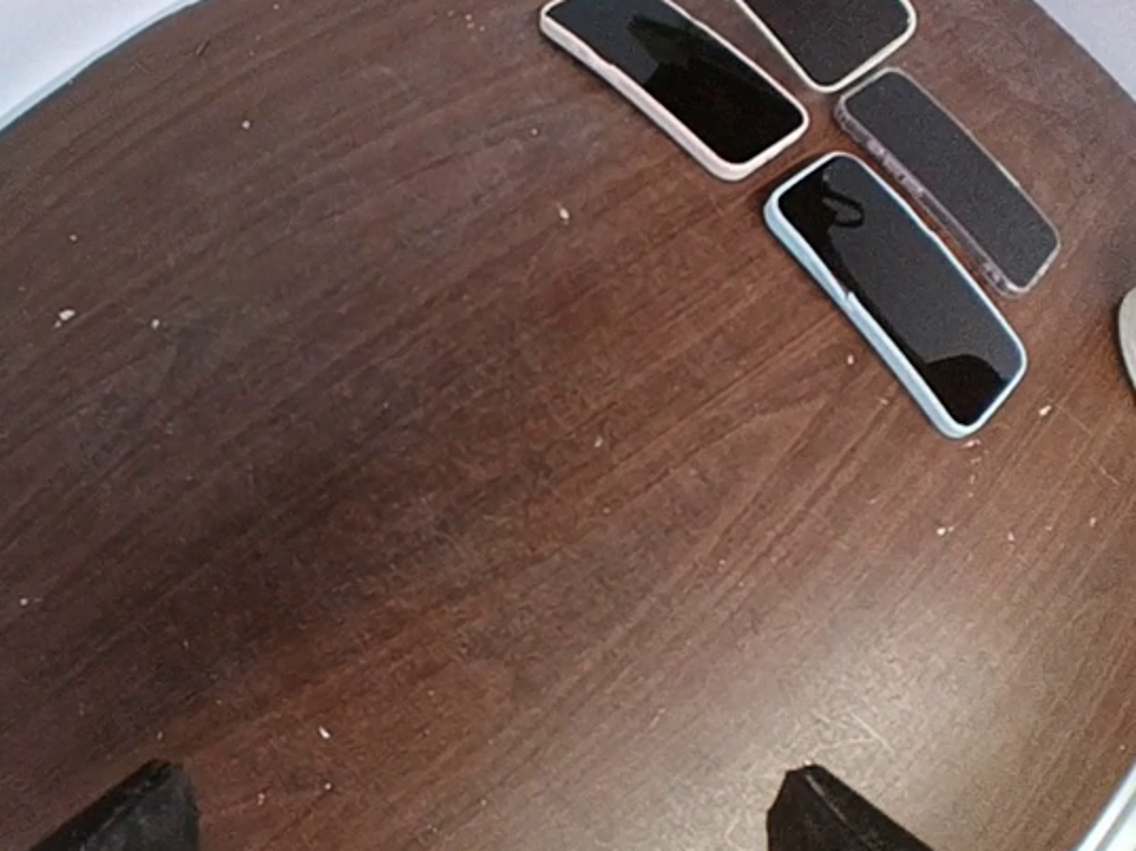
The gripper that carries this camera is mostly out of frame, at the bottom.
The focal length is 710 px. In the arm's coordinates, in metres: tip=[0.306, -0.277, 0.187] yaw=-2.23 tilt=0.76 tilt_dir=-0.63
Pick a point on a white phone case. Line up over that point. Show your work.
White phone case: at (555, 32)
Where the gripper would land: (495, 734)
Gap right in the picture: about 0.034 m
Gap up in the picture: about 0.351 m
Picture right, in the arm's axes = (cos(yaw), sin(yaw)) = (cos(-2.23), sin(-2.23)) = (-0.612, -0.790)
Picture up, in the arm's axes = (-sin(yaw), cos(yaw)) = (0.790, -0.612)
Move = gap right * picture right + gap up * picture up = 0.034 * (-0.612, -0.790) + 0.351 * (0.790, -0.612) = (0.256, -0.242) m
Target = tip + move = (0.306, -0.277) + (0.256, -0.242) = (0.562, -0.519) m
Length of the move = sqrt(0.256^2 + (-0.242)^2) = 0.352 m
Already lined up (within 0.02 m)? 0.352 >= 0.02, so no
